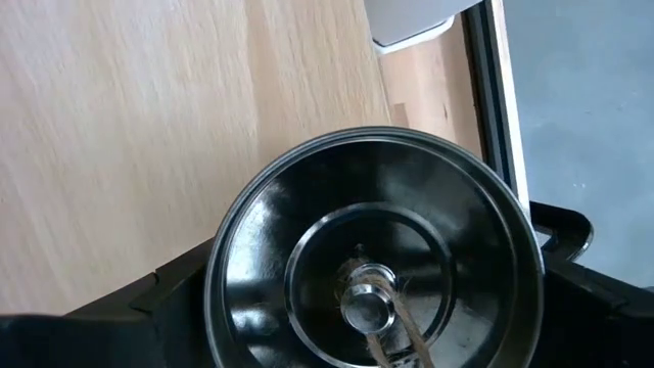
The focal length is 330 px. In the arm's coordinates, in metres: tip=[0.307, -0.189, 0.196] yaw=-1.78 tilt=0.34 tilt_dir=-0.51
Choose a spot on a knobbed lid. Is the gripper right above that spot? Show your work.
Knobbed lid: at (373, 268)
Spot straight below the gripper: (365, 240)
Offset right in the image ≈ -0.004 m
Offset up in the image ≈ 0.001 m
Image right, in the arm's axes = (cos(yaw), sin(yaw)) = (cos(-1.78), sin(-1.78)) = (-0.208, -0.978)
Image up, in the arm's axes = (-sin(yaw), cos(yaw)) = (0.978, -0.208)
Move = offset right × image right + offset up × image up = -0.004 × (-0.208, -0.978) + 0.001 × (0.978, -0.208) = (0.002, 0.004) m
Target = tip + move = (0.307, -0.189) + (0.002, 0.004) = (0.309, -0.185) m
Distance to move = √(0.002² + 0.004²) = 0.004 m
Lined up (within 0.02 m)? 0.004 < 0.02, so yes
